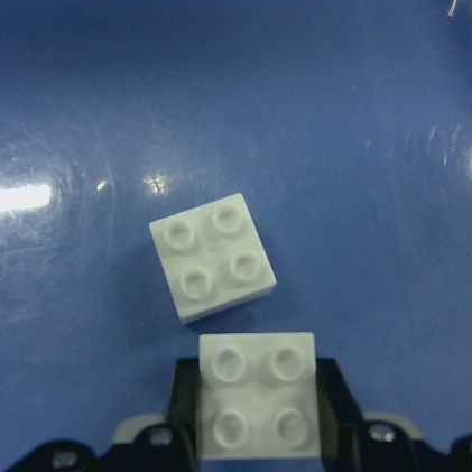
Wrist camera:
Am I right that the loose block located at <212, 257> is wider than 3 in?
Answer: No.
The held block located at <258, 394> and the blue tray located at <57, 67>: which one is nearer to the camera?
Answer: The held block.
